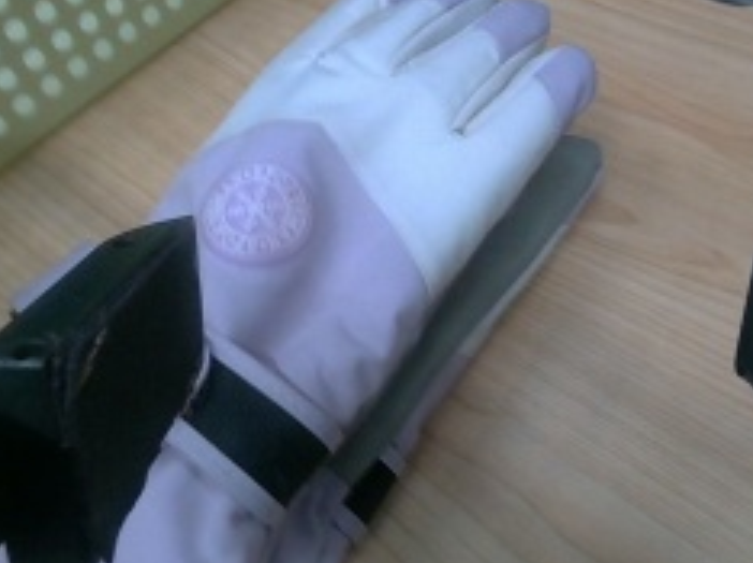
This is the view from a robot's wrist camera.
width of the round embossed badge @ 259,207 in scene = 2.8 cm
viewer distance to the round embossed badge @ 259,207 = 18.4 cm
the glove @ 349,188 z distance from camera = 19.5 cm
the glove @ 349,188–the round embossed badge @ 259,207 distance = 2.6 cm
